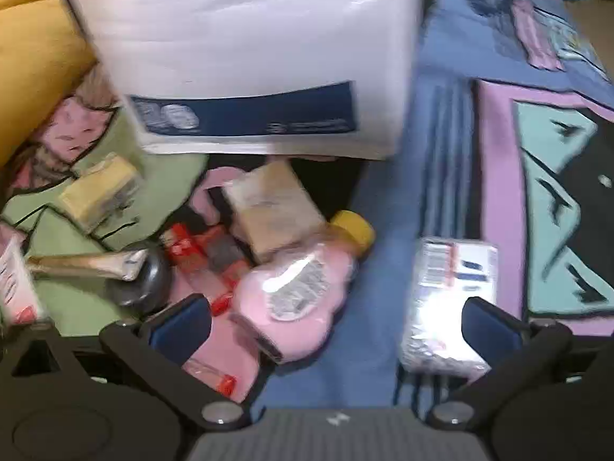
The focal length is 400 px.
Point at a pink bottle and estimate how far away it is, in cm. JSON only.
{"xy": [288, 300], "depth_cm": 24.2}
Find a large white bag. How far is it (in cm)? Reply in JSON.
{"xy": [247, 5], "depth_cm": 21.4}
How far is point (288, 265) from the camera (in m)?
0.255
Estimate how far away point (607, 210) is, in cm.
26.9
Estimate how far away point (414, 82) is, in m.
0.391
